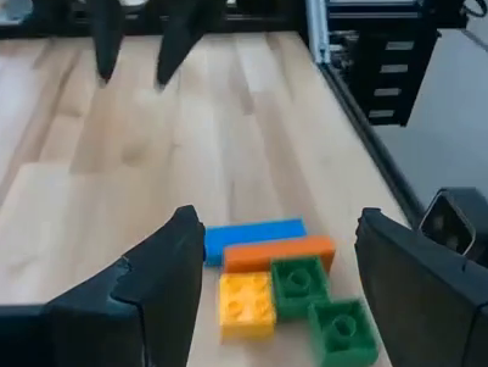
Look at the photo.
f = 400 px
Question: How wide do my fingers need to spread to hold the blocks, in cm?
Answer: About 3.4cm.

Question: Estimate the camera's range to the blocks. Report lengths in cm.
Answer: About 24.3cm.

